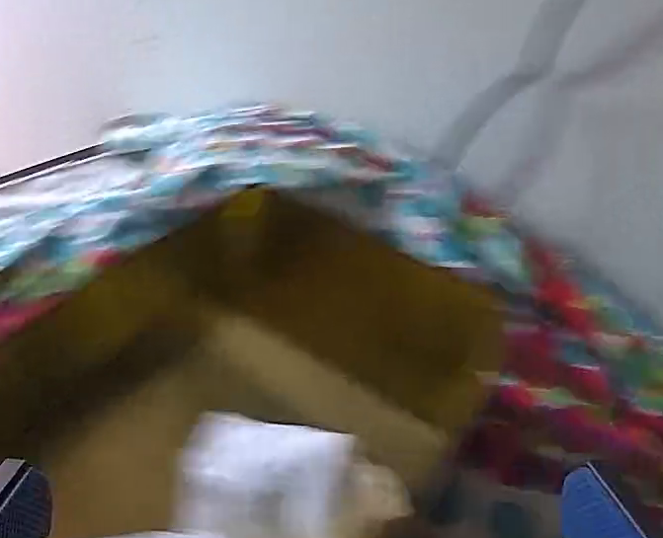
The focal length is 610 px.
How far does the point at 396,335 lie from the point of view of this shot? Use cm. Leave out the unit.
31.6
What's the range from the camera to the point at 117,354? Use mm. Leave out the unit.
278
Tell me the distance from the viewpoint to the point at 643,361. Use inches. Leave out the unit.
12.5
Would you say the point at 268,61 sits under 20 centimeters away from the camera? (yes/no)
No.
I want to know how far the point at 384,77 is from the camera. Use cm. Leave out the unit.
46.6
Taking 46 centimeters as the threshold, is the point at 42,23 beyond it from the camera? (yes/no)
Yes.
